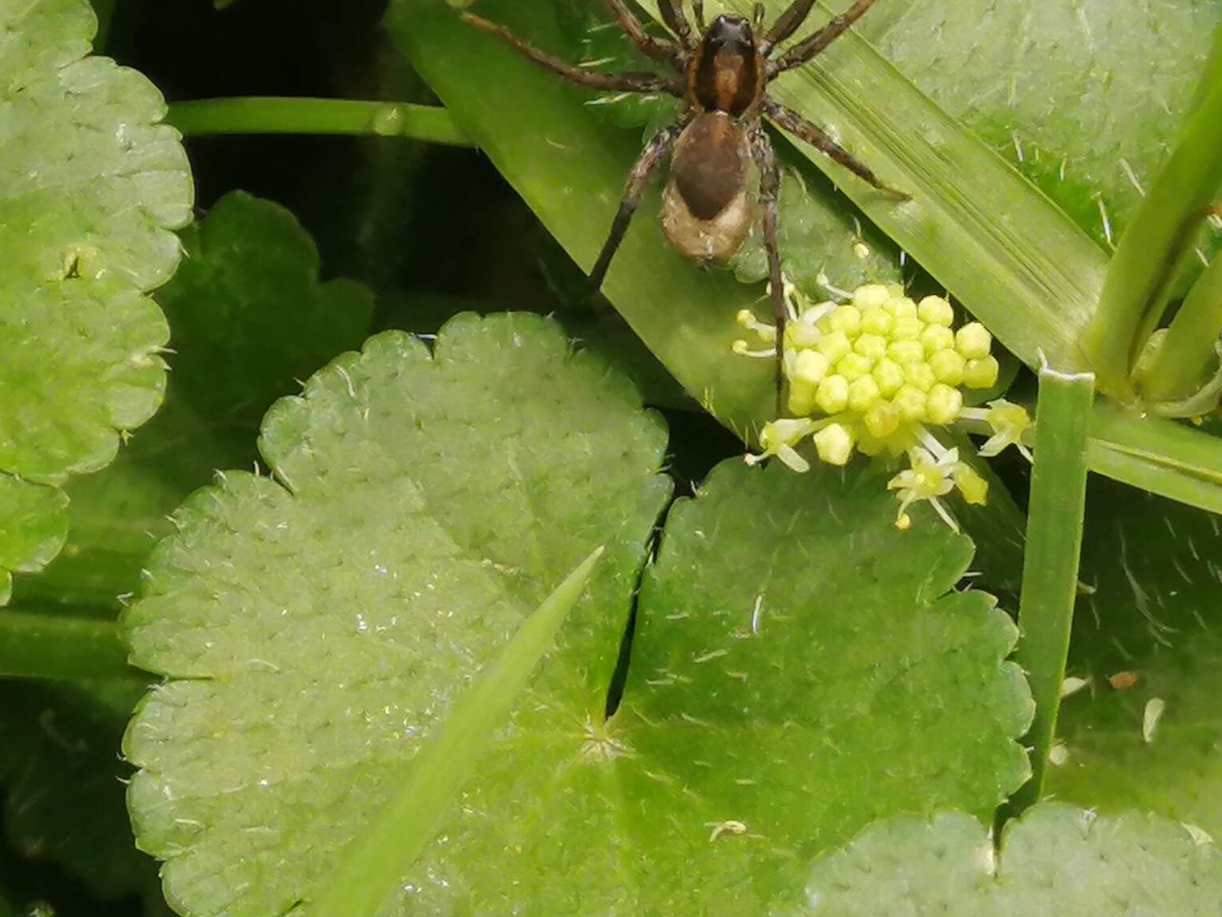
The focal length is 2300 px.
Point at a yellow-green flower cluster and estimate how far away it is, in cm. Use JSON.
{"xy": [889, 390], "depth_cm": 7.8}
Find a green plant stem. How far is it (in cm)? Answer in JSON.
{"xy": [1051, 556], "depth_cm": 7.8}
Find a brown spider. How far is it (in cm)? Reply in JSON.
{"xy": [715, 97], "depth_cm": 8.6}
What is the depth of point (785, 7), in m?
0.086
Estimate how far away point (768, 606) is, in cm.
8.1
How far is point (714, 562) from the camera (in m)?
0.082
